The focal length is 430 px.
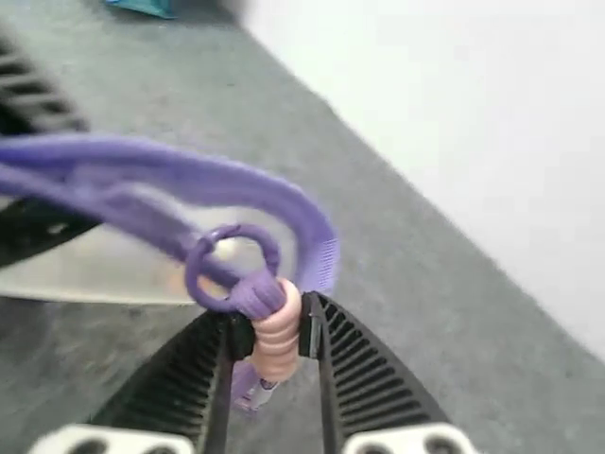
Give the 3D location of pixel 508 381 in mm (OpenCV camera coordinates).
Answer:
(164, 128, 356)

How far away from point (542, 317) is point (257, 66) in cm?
40.5

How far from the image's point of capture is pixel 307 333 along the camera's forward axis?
11.1cm

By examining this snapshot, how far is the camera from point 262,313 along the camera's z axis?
0.368 ft

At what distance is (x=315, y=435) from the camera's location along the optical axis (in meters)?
0.270

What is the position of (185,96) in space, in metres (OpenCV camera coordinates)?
(-0.122, -0.126, 0.413)

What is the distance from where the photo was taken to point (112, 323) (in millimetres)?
263

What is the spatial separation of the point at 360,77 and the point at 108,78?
0.256 m

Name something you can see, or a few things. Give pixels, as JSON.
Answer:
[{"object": "purple ring", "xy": [191, 270]}, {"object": "band", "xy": [189, 178]}]

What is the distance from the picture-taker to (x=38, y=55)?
37.1cm

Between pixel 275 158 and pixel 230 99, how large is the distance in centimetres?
8.5

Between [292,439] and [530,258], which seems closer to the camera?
[292,439]

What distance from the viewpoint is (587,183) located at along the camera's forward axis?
0.379 metres

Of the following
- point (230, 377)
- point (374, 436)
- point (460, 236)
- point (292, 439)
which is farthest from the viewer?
point (460, 236)

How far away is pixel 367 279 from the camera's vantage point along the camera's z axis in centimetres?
36.4

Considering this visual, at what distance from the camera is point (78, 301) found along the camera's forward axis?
26.4 cm

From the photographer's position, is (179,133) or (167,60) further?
(167,60)
